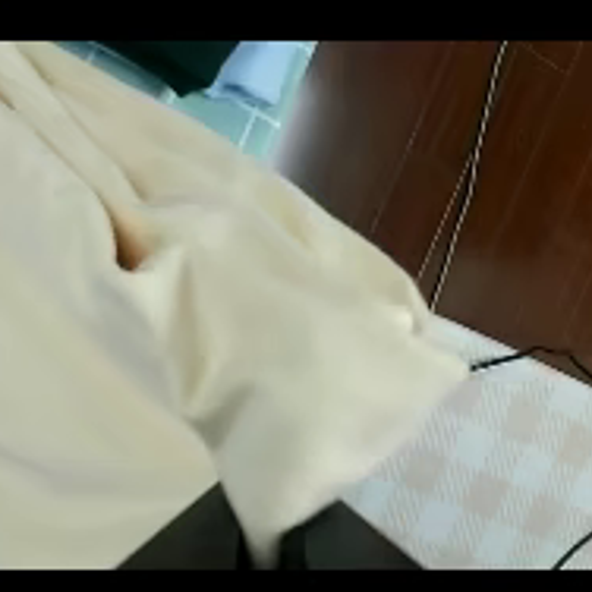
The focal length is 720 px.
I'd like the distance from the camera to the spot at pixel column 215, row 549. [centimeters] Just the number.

13.6

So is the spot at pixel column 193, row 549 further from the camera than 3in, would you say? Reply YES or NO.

YES

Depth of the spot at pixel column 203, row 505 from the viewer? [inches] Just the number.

6.3

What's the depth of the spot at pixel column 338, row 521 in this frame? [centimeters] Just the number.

15.2

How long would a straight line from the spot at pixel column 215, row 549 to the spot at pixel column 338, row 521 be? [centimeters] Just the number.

3.0

